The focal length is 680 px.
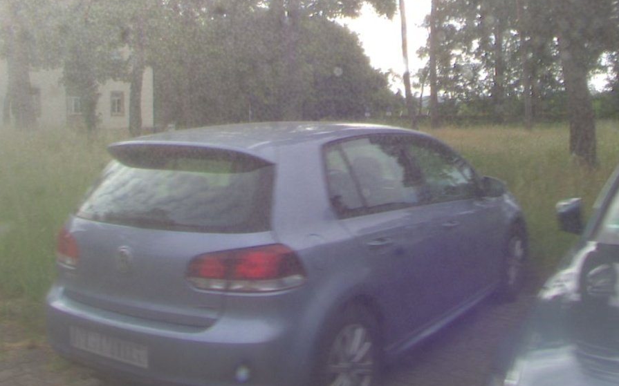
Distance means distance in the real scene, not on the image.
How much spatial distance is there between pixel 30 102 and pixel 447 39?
37.0 metres

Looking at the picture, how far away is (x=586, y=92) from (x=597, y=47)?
476cm

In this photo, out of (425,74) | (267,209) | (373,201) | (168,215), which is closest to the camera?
(267,209)

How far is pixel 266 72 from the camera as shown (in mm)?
25030

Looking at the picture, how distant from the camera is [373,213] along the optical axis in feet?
12.0

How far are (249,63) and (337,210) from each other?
1978cm

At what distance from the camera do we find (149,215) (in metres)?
3.39

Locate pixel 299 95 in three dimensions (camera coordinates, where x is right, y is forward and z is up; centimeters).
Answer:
(-32, 2239, 311)

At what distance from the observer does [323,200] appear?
3.40 meters

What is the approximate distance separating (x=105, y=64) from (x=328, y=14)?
32.7ft

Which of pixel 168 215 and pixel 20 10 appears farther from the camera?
pixel 20 10

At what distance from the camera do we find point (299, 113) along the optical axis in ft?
73.6

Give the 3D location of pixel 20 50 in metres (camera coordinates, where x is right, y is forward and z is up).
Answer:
(-8.64, 20.54, 4.14)

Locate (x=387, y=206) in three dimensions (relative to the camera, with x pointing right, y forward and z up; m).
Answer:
(0.46, 3.96, -0.07)

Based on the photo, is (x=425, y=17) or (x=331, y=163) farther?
(x=425, y=17)

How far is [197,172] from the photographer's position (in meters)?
3.37

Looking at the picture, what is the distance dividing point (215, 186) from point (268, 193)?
0.42 meters

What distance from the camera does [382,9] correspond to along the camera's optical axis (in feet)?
68.4

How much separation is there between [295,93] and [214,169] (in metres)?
19.2

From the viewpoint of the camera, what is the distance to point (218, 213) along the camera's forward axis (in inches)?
134

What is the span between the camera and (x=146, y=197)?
408 centimetres

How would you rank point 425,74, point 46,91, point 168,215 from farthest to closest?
point 46,91
point 425,74
point 168,215

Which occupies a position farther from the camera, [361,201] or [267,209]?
[361,201]
